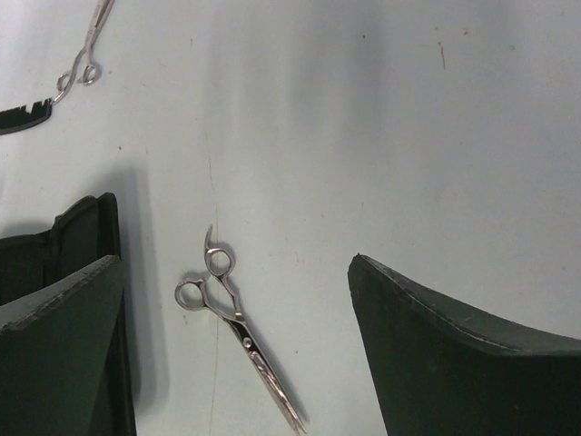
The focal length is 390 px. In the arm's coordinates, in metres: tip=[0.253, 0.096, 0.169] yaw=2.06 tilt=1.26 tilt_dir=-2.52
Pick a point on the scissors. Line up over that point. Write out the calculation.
Scissors: pixel (234, 318)
Going straight down, the gripper lands at: (321, 309)
Gap right in the picture ~ -0.067 m
Gap up in the picture ~ -0.003 m
Picture right, in the arm's axes = (cos(yaw), sin(yaw)) = (cos(2.06), sin(2.06)) = (-0.470, 0.883)
Picture up, in the arm's axes = (-sin(yaw), cos(yaw)) = (-0.883, -0.470)
Move = gap right * picture right + gap up * picture up = -0.067 * (-0.470, 0.883) + (-0.003) * (-0.883, -0.470) = (0.034, -0.058) m
Goal = tip + move = (0.253, 0.096) + (0.034, -0.058) = (0.287, 0.038) m
Distance to move = sqrt(0.034**2 + (-0.058)**2) = 0.067 m
Lined up before moving (within 0.02 m)? 0.067 >= 0.02, so no
